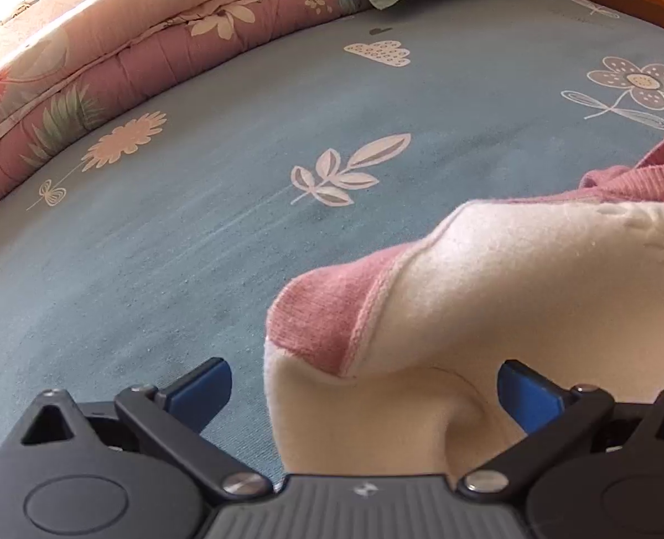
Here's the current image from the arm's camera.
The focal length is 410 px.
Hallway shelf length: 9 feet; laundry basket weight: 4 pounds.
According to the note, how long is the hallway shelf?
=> 9 feet
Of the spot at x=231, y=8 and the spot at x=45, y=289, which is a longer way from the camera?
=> The spot at x=231, y=8, by depth.
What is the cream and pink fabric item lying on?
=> A blue floral sheet
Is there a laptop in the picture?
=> No, there isn't.
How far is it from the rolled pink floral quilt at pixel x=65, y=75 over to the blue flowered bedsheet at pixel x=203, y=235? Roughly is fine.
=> Just about 524 millimeters.
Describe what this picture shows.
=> A dark gripper with blue pads is held over a cream and pink piece of fabric on a blue floral sheet, with a pink floral quilt at the upper left.
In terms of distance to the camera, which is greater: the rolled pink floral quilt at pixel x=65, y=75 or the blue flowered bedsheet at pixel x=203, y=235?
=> The rolled pink floral quilt is further away.
